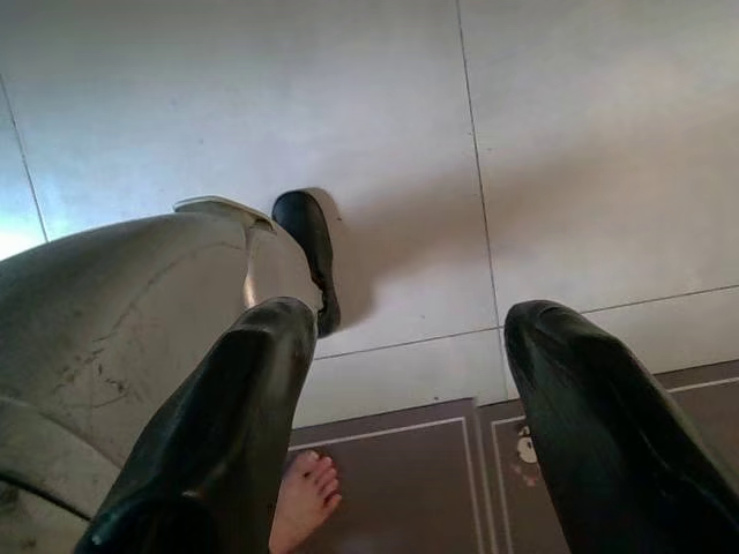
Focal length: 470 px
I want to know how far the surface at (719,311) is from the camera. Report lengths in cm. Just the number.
64.6
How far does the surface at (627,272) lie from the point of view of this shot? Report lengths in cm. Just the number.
63.4
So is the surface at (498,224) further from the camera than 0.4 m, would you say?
yes
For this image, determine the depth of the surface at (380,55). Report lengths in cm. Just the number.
57.3
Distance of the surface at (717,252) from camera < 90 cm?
yes
